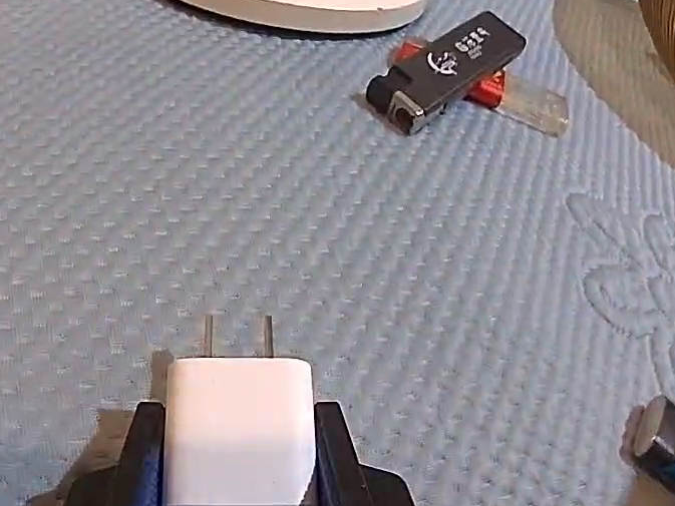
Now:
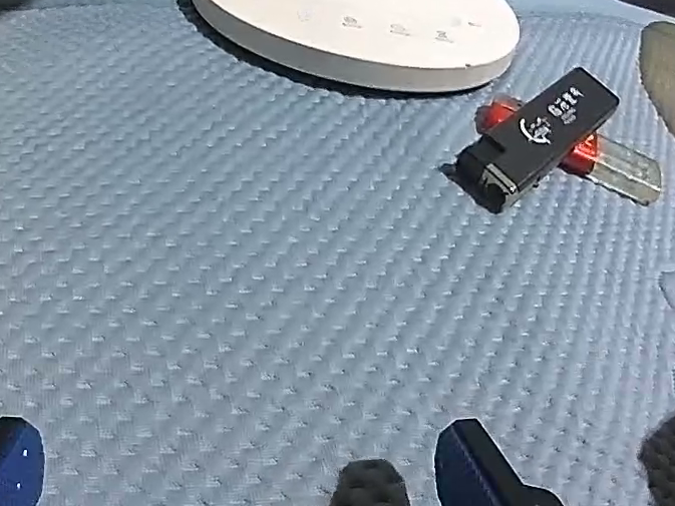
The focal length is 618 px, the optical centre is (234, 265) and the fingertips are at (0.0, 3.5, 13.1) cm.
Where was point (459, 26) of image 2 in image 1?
out of view
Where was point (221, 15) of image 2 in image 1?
out of view
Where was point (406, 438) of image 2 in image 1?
[321, 329]
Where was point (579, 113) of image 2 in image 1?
[485, 50]
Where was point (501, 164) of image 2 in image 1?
[409, 92]
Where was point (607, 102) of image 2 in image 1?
[513, 42]
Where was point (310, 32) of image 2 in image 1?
out of view
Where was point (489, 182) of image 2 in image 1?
[398, 108]
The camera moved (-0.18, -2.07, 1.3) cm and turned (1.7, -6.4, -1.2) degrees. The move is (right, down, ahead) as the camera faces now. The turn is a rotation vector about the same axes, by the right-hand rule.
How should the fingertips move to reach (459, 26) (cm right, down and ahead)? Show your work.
In image 1: out of view, so can't triangulate
Depth ≈ 24.6 cm
Right of the camera ≈ 10.0 cm
Down from the camera ≈ -10.6 cm
Offset = (right, down, depth) - fingertips = (10.0, -10.6, 24.6) - (0.0, 3.5, 13.1) = (10.0, -14.1, 11.5) cm
Would the fingertips close on that exact spot? no
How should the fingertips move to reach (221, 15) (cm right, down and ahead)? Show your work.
In image 1: out of view, so can't triangulate
Depth ≈ 23.8 cm
Right of the camera ≈ -0.5 cm
Down from the camera ≈ -10.2 cm
Offset = (right, down, depth) - fingertips = (-0.5, -10.2, 23.8) - (0.0, 3.5, 13.1) = (-0.5, -13.7, 10.7) cm
Would the fingertips close on that exact spot? no
